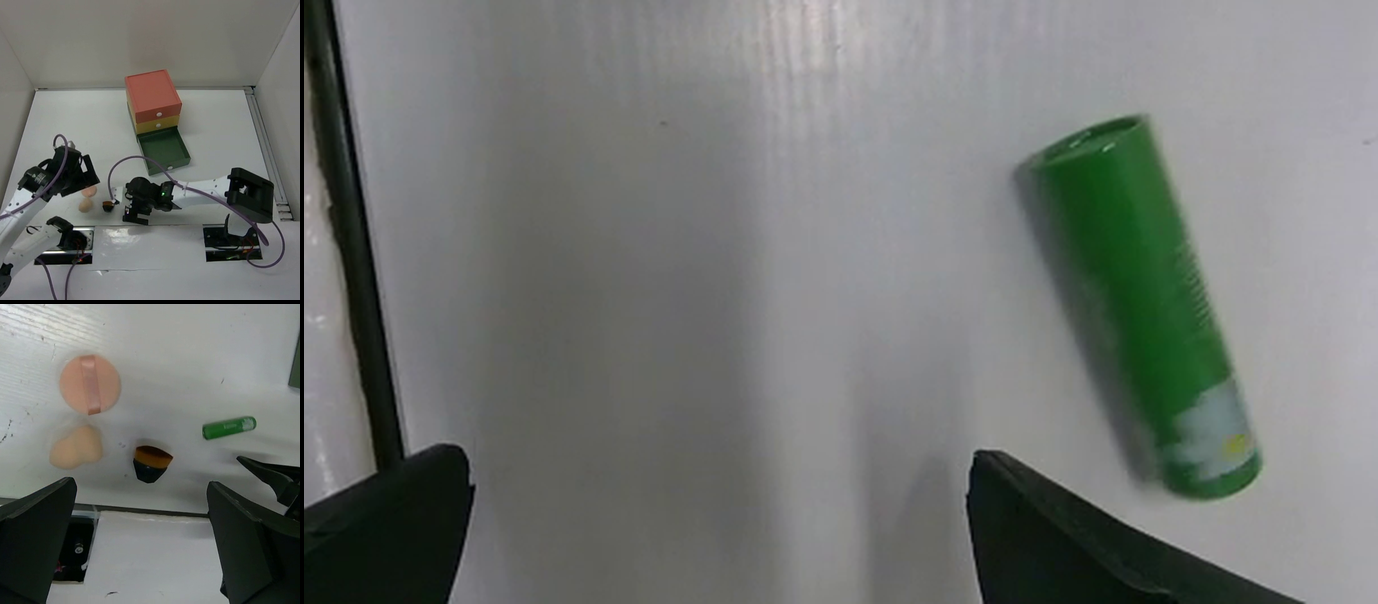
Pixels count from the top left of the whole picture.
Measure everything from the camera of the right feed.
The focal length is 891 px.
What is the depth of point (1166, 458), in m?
0.16
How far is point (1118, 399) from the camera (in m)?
0.17
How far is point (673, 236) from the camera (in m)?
0.15
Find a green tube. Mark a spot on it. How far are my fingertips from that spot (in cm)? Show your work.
Where the fingertips would meet: at (714, 469), depth: about 14.9 cm
Green tube: at (1136, 302), depth: about 14.7 cm
Ahead = object depth - fingertip depth = 14.7 - 14.9 = -0.2 cm
Right of the fingertips: about 7.0 cm
Down from the fingertips: about -2.8 cm
Total distance = sqrt(ahead^2 + right^2 + down^2) = sqrt((-0.2)^2 + 7.0^2 + (-2.8)^2) = 7.5 cm
